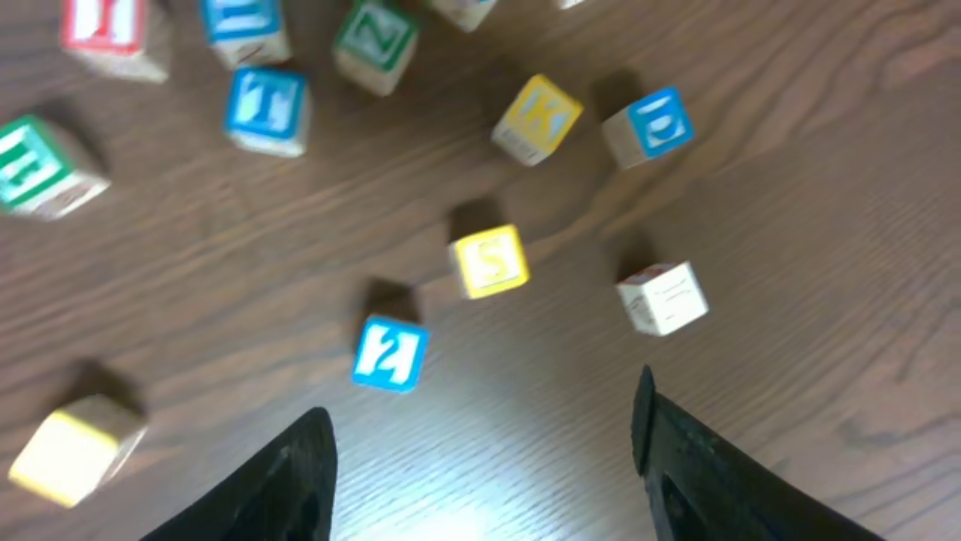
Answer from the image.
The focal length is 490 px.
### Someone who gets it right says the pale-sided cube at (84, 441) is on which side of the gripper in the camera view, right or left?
left

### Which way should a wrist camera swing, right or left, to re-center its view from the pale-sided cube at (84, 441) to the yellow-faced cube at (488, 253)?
right

